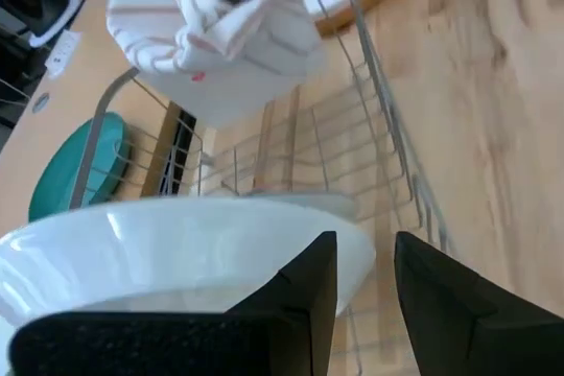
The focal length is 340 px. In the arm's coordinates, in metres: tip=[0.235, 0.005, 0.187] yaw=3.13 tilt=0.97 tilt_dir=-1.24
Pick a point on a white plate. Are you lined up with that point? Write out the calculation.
White plate: pixel (146, 251)
Spot straight below the gripper: (453, 334)
Offset right in the image ≈ -0.087 m
Offset up in the image ≈ 0.010 m
Image right, in the arm's axes = (cos(yaw), sin(yaw)) = (cos(3.13), sin(3.13)) = (-1.000, 0.012)
Image up, in the arm's axes = (-sin(yaw), cos(yaw)) = (-0.012, -1.000)
Move = offset right × image right + offset up × image up = -0.087 × (-1.000, 0.012) + 0.010 × (-0.012, -1.000) = (0.087, -0.011) m
Goal = tip + move = (0.235, 0.005) + (0.087, -0.011) = (0.322, -0.006) m
Length of the move = √(0.087² + (-0.011)²) = 0.088 m
Lined up (within 0.02 m)? 0.088 ≥ 0.02, so no
